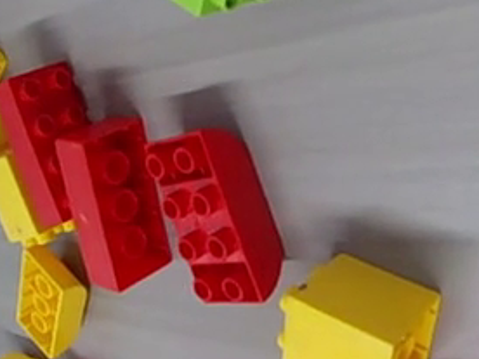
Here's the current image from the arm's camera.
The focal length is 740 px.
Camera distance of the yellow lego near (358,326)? The depth is 20.5cm.
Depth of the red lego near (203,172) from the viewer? Somewhere near 24.6cm.
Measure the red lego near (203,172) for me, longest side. I'd put the red lego near (203,172) at 6.2cm.
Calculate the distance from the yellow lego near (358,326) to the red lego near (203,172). approx 7.6cm
